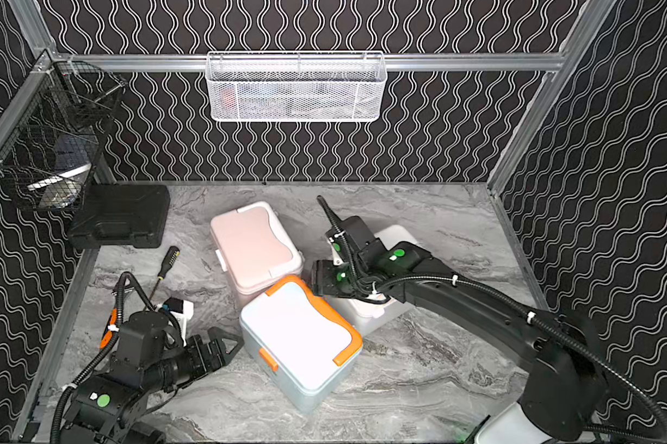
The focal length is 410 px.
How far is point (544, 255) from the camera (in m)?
1.040
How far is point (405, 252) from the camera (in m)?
0.602
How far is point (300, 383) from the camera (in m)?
0.717
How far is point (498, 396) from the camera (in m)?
0.846
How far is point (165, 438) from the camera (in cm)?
70.2
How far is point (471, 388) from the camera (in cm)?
85.5
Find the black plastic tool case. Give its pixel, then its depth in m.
(139, 213), 1.093 m
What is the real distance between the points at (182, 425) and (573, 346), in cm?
69.1
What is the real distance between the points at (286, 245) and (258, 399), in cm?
32.9
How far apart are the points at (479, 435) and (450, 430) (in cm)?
17.7
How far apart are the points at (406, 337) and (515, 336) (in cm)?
47.5
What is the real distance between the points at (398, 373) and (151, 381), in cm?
53.0
